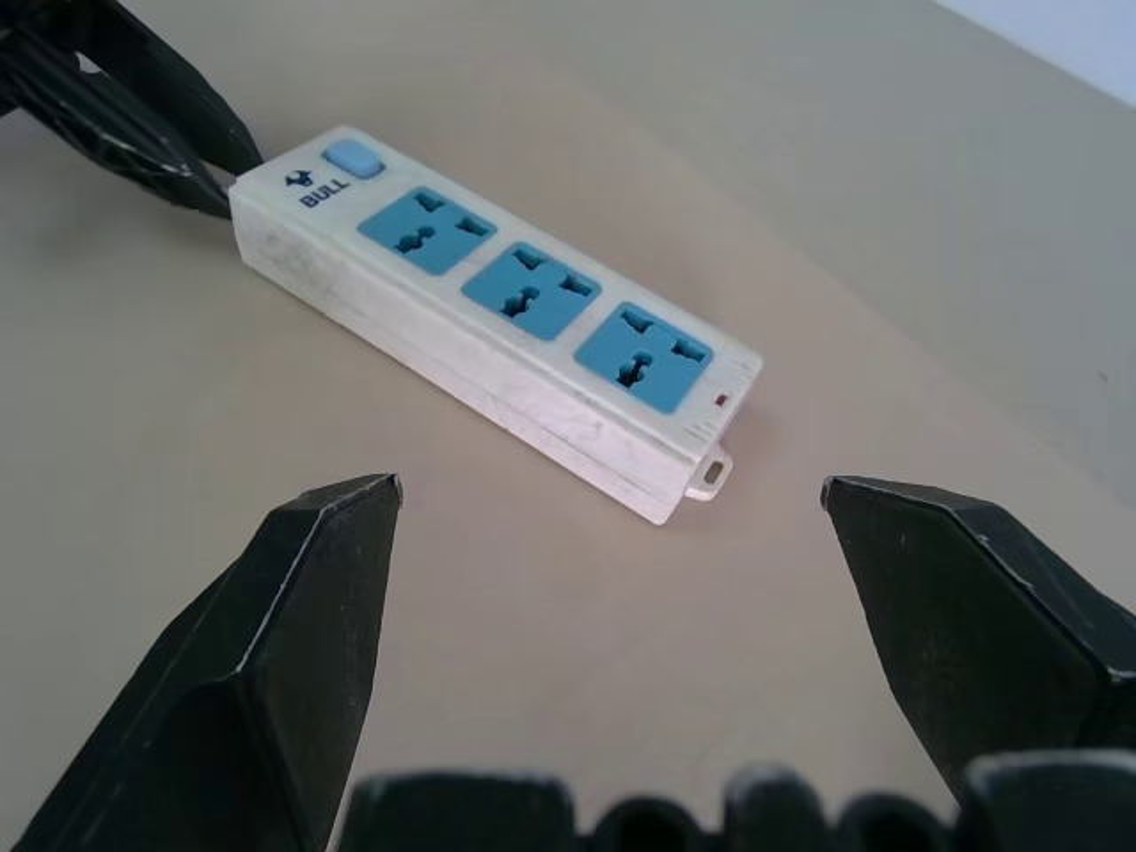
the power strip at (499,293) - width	2.6 inches.
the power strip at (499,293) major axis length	7.2 inches.
